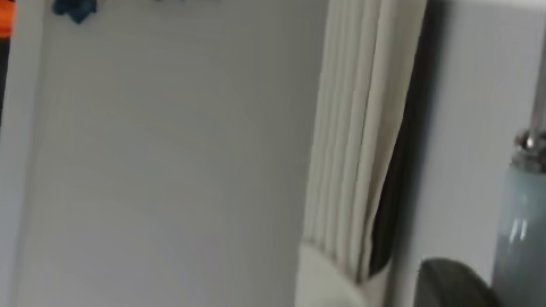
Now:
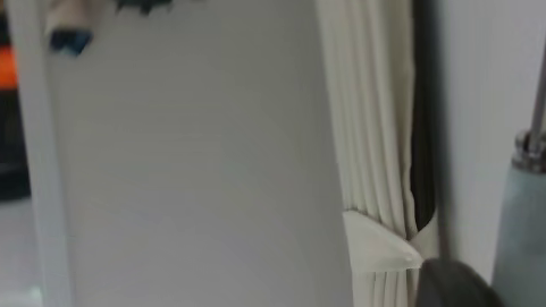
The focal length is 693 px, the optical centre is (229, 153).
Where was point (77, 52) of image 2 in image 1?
[79, 19]
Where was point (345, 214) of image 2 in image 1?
[302, 246]
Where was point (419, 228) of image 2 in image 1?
[371, 274]
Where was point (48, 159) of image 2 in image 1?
[21, 118]
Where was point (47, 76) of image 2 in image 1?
[41, 37]
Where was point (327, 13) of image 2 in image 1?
[333, 45]
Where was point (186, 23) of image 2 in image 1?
[193, 20]
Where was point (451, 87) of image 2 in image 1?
[435, 146]
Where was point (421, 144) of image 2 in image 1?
[392, 194]
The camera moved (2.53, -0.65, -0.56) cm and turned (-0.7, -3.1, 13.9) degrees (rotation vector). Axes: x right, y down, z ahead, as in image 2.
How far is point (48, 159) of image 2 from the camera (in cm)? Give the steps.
Match in image 1: (21, 118)
Lens distortion: small
Corrected for the turn = (21, 118) rotated by (0.7, 3.1, -13.9) degrees = (58, 156)
Parallax in x = 58 - 48 = 10 px
Pixels from centre = 58 - 229 = -171 px
Depth = (focal length * move right - pixels from centre * move ahead) / parallax = (693 * 2.53 - (-171) * (-0.56)) / 10 = (1753.29 - 95.76) / 10 = 1657.53 / 10 = 165.8 cm
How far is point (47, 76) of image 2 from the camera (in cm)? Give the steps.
Match in image 1: (41, 37)
Lens distortion: small
Corrected for the turn = (41, 37) rotated by (0.7, 3.1, -13.9) degrees = (57, 74)
Parallax in x = 57 - 47 = 10 px
Pixels from centre = 57 - 229 = -172 px
Depth = (focal length * move right - pixels from centre * move ahead) / parallax = (693 * 2.53 - (-172) * (-0.56)) / 10 = (1753.29 - 96.32) / 10 = 1656.97 / 10 = 165.7 cm
